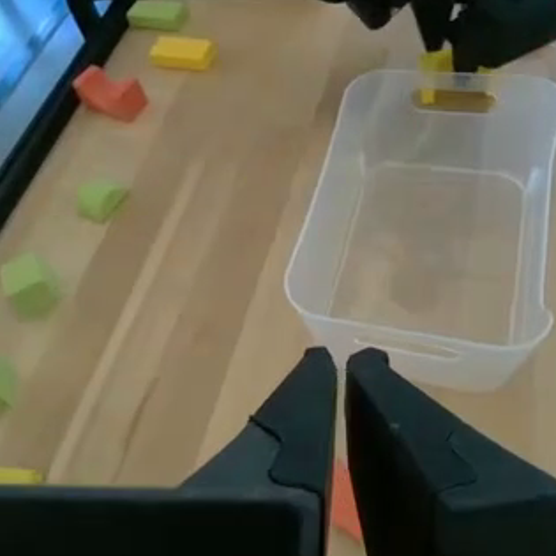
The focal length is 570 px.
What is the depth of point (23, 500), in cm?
3.5
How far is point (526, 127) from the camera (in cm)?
39.2
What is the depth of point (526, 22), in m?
0.36
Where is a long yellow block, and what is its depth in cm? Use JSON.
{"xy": [179, 52], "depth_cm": 56.7}
